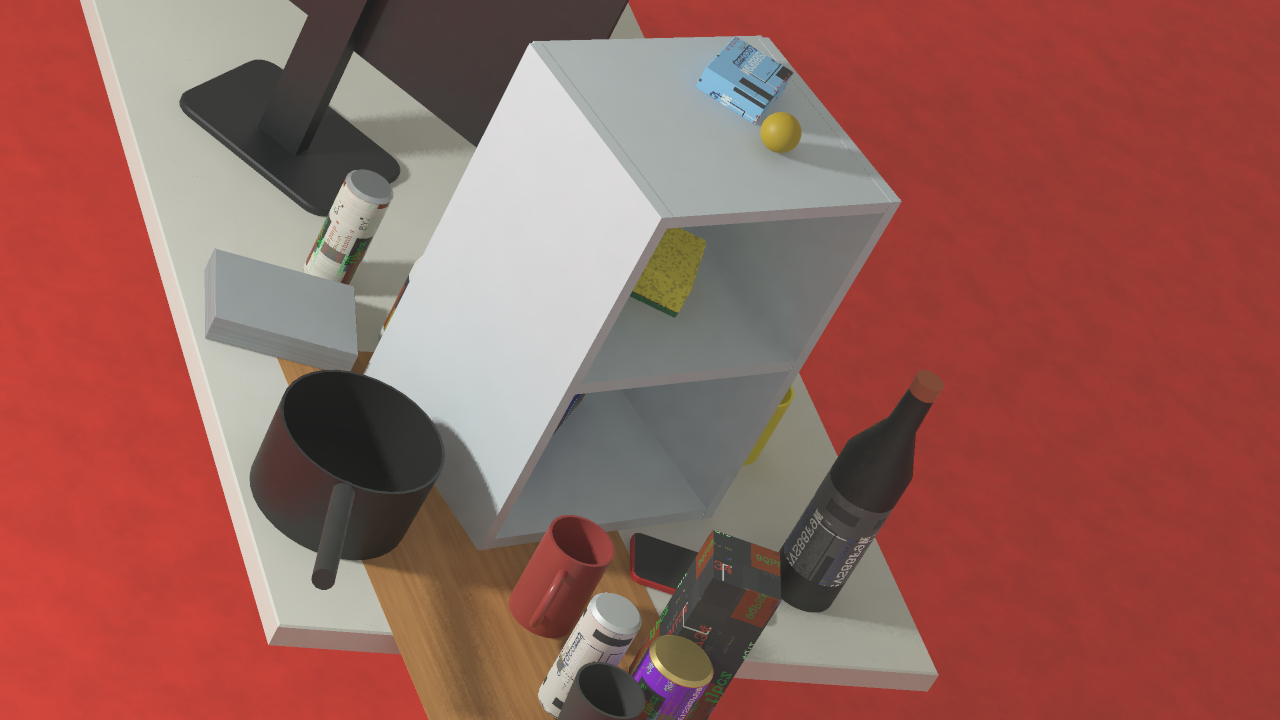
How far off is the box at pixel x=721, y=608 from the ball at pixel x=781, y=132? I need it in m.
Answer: 0.46 m
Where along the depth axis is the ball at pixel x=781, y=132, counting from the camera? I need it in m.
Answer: 3.33 m
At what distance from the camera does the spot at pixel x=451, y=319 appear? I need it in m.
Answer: 3.44 m
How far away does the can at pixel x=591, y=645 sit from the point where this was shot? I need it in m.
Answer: 3.24 m
